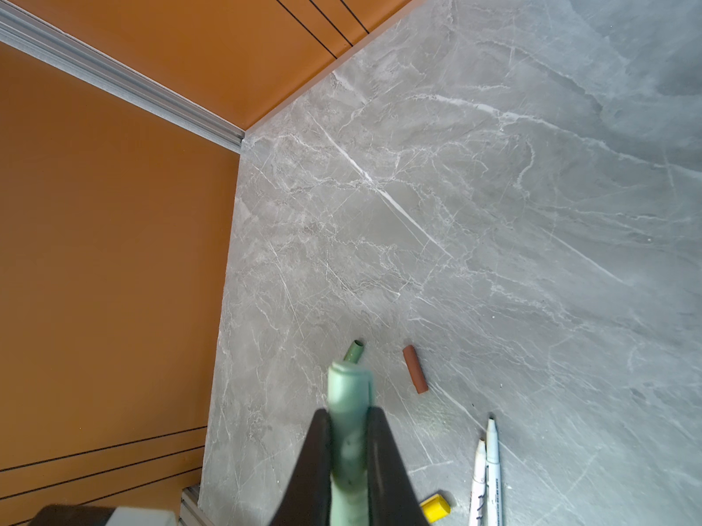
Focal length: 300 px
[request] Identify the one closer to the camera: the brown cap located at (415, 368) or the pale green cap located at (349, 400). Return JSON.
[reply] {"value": "pale green cap"}
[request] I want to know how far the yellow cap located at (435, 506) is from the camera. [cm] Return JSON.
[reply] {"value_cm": 25.8}
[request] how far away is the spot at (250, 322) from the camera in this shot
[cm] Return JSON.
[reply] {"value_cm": 52.6}
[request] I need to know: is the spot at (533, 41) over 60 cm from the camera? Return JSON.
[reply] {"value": false}
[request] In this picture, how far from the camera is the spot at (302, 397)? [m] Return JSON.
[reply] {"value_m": 0.407}
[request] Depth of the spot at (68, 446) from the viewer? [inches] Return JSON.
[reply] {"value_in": 18.9}
